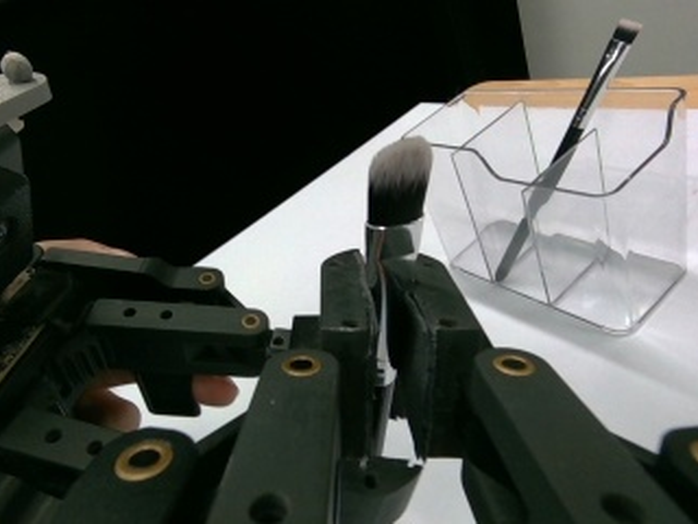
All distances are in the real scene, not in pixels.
The distance from pixel (x=598, y=361) to pixel (x=437, y=485) is 3.9 in.
The distance from pixel (x=236, y=324) to pixel (x=282, y=304) is 9.8 in.
The distance from pixel (x=14, y=337) to pixel (x=683, y=31) is 61.4 in.
By my estimate, pixel (x=598, y=361) is 9.2 in from the camera.
The camera sees pixel (x=14, y=337) at a depth of 4.5 in.
Pixel (x=683, y=31) is farther from the camera than pixel (x=437, y=485) by 39.2 in.
The camera is separated from pixel (x=99, y=387) by 6.0 in.
